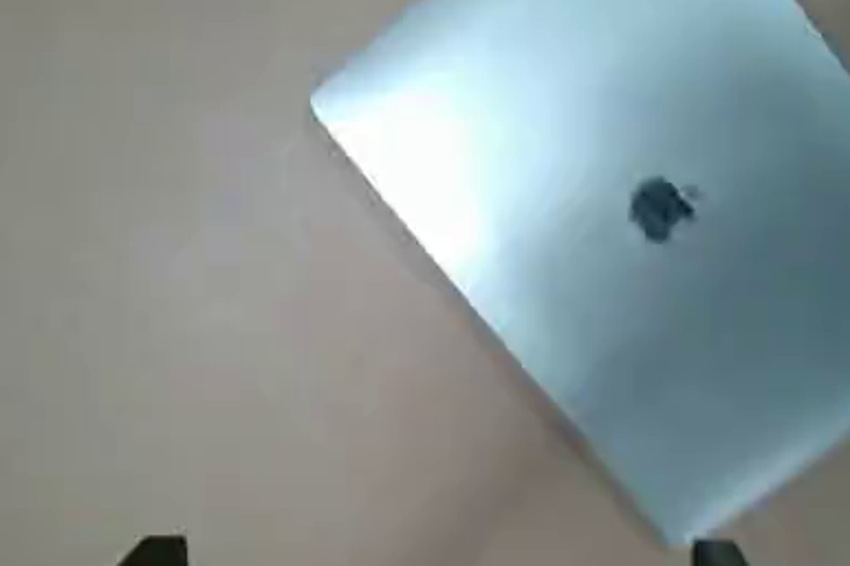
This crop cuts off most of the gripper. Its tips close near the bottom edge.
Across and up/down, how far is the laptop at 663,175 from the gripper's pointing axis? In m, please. Move 0.089 metres right and 0.065 metres up.
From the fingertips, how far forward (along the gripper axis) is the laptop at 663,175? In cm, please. Approximately 27.8 centimetres.
